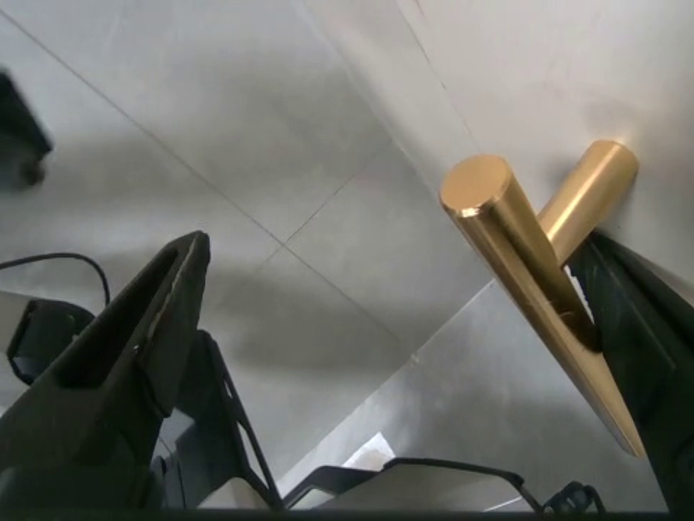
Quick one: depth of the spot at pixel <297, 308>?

71.5 cm from the camera.

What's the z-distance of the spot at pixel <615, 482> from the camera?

Around 60.4 cm.

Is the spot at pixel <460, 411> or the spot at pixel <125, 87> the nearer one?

The spot at pixel <125, 87> is closer to the camera.

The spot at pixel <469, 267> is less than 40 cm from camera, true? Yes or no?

no

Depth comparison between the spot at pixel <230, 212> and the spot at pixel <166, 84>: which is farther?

The spot at pixel <230, 212>, by depth.

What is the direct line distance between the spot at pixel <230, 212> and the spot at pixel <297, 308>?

Roughly 19.8 cm in a straight line.

